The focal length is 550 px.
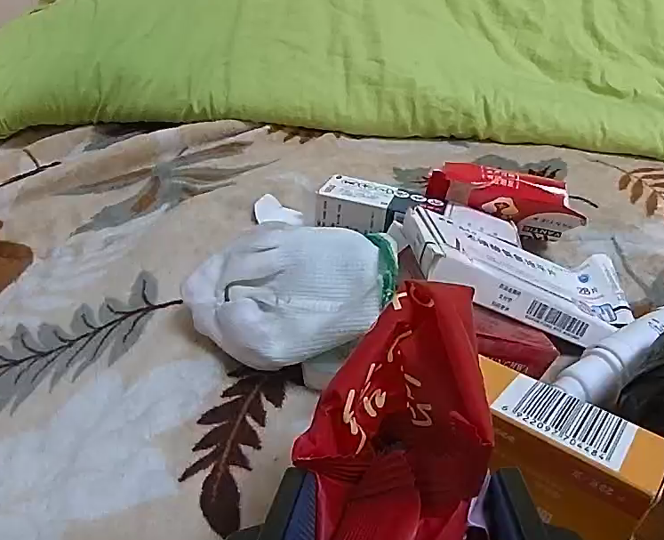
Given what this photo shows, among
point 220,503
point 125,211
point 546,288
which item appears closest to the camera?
point 220,503

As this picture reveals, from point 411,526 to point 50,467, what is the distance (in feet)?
0.52

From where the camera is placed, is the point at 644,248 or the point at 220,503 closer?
the point at 220,503

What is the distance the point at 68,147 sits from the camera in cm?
48.6

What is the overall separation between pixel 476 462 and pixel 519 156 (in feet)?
1.36

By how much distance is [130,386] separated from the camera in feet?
0.73

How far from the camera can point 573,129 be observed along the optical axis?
18.61 inches

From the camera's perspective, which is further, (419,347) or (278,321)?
(278,321)

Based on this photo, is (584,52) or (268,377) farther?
(584,52)

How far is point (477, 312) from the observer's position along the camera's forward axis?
217mm

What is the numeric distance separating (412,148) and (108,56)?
1.025ft

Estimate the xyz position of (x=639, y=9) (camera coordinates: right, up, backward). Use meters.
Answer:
(0.363, 0.340, -0.548)

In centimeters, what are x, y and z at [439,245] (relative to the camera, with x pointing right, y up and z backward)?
(4.3, 1.0, -21.6)

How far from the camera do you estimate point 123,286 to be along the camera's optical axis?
284 millimetres

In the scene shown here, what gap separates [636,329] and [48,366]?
271mm

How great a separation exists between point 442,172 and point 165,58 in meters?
0.33

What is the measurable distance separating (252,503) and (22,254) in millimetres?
258

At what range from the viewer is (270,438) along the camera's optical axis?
0.20m

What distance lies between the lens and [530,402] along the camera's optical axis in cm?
15.2

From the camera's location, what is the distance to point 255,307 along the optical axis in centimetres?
21.7

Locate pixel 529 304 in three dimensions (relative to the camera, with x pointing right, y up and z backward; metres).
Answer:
(0.084, -0.014, -0.224)

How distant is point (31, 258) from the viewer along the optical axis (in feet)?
1.07

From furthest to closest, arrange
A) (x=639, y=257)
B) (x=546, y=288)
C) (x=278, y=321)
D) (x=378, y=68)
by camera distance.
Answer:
(x=378, y=68) → (x=639, y=257) → (x=546, y=288) → (x=278, y=321)
